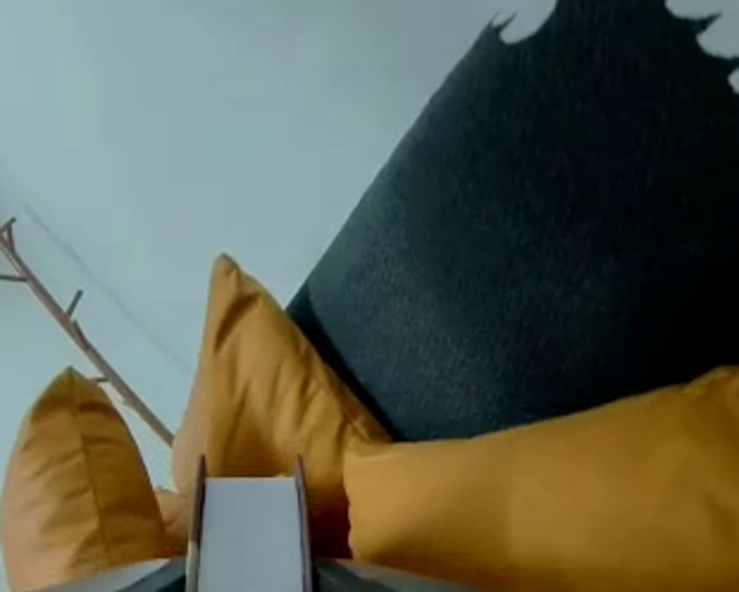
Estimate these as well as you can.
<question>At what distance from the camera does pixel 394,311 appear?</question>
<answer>11.1 inches from the camera.</answer>
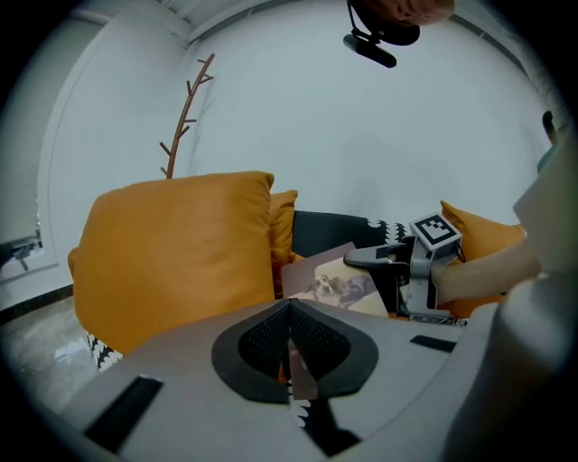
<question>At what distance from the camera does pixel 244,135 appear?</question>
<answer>24.0 inches from the camera.</answer>
